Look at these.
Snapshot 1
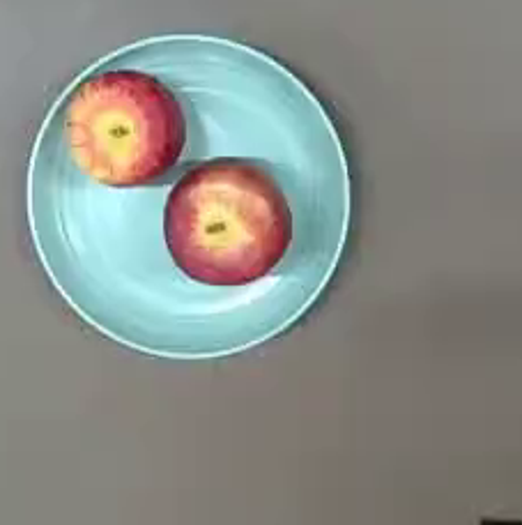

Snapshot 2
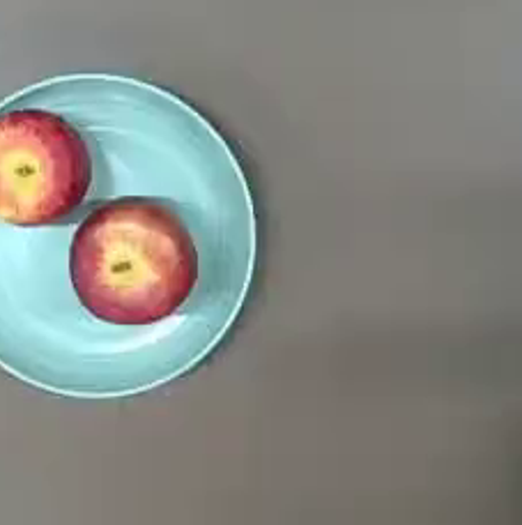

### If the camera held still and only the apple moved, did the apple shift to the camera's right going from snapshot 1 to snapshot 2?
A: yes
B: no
B: no

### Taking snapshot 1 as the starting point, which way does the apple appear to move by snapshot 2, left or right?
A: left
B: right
A: left

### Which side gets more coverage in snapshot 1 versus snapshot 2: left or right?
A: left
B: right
A: left

